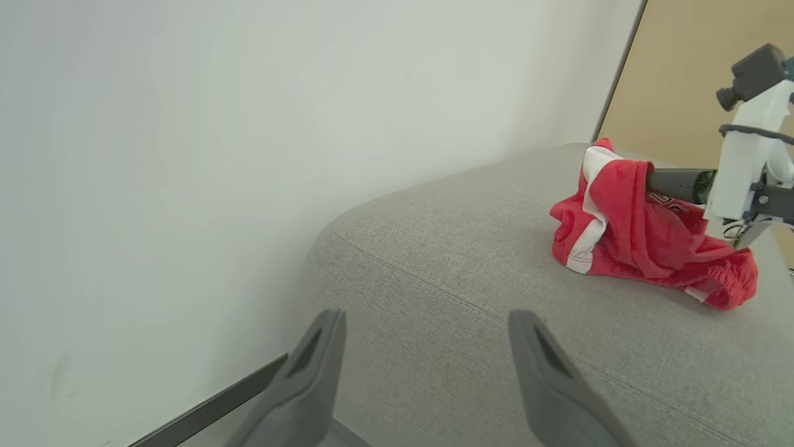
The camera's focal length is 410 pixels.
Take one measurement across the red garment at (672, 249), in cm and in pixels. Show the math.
Actual size ≈ 18.4 cm
Edge pixels: (573, 196), (754, 293)
Size in the image = √((754 - 573)² + (293 - 196)²) = 205 px
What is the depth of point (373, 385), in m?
0.41
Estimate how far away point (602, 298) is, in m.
0.36
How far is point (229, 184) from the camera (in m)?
0.44
